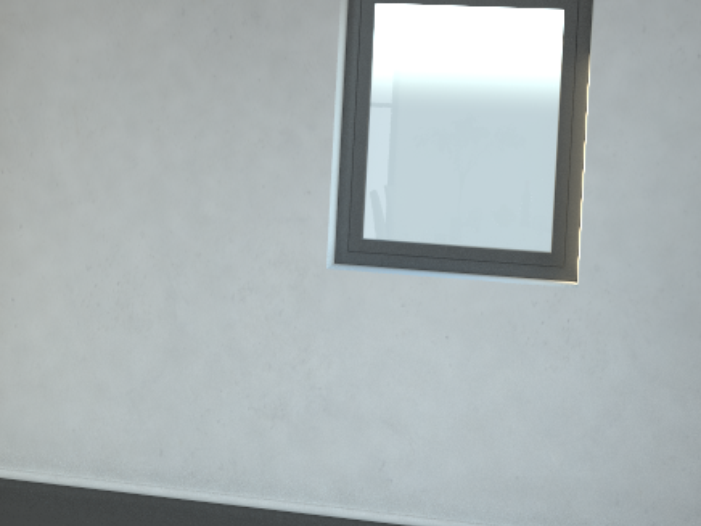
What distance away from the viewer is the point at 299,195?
5272 millimetres

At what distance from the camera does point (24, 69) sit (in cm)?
537

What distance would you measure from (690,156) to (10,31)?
8.38 ft

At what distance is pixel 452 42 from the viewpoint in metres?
5.36

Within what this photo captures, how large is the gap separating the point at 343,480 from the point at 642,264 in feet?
4.37

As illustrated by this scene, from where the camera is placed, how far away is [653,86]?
16.6ft

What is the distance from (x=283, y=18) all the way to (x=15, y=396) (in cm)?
179

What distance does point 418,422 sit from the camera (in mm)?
5296

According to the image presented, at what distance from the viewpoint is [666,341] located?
5.15 metres

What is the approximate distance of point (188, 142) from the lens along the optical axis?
209 inches

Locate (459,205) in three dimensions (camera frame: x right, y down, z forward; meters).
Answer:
(0.40, -0.22, 5.41)

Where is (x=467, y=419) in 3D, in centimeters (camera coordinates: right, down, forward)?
(41, 55, 527)

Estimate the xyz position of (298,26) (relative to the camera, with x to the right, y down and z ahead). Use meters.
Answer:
(-0.19, -0.87, 5.21)

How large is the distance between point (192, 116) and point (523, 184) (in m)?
1.26

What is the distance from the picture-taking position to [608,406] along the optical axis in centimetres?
520

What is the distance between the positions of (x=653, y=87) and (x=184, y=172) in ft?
5.65

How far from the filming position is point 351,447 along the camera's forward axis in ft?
17.5

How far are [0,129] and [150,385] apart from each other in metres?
1.14
